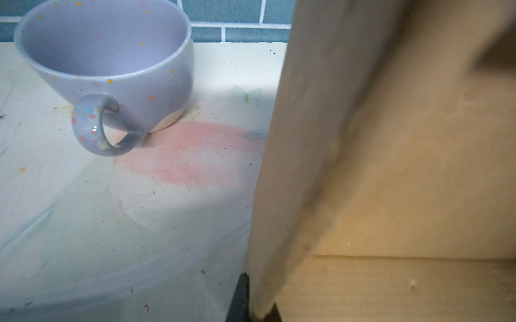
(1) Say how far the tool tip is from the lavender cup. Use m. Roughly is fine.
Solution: Roughly 0.24 meters.
